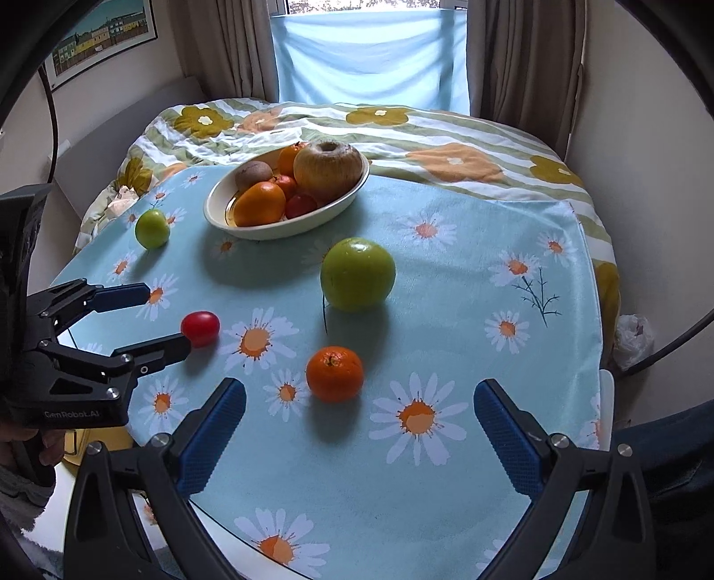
I want to know how far the spot at (554, 192) is from the camera.
=> 56.2 cm.
Tell me if the spot at (379, 397) is nearer to the camera than 10 cm.
=> No.
How far from the camera would you say the spot at (471, 308) is?
=> 20.7 cm.
What's the depth of the spot at (516, 167) in this frame?
=> 67.1 cm.
Tell me which of the spot at (257, 394) and the spot at (521, 457) is more distant from the lens.
=> The spot at (257, 394).
How far is it from the spot at (516, 167) over to the spot at (521, 457)?
=> 88.9 cm.
How far is the spot at (546, 334) located from the spot at (257, 394)?
=> 23.0 cm.
